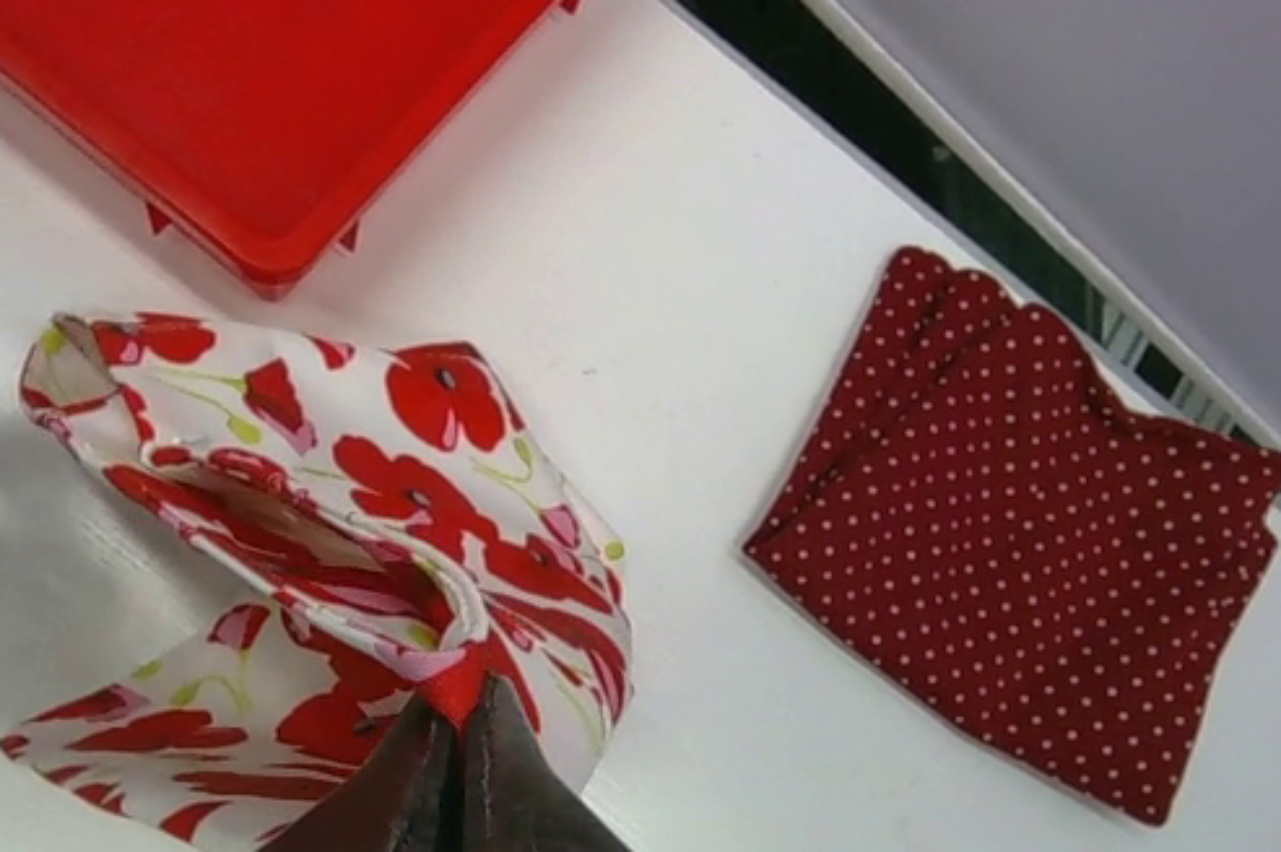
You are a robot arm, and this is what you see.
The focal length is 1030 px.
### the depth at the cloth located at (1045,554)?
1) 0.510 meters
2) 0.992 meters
1

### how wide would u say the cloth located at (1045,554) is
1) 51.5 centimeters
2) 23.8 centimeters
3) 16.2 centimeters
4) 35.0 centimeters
2

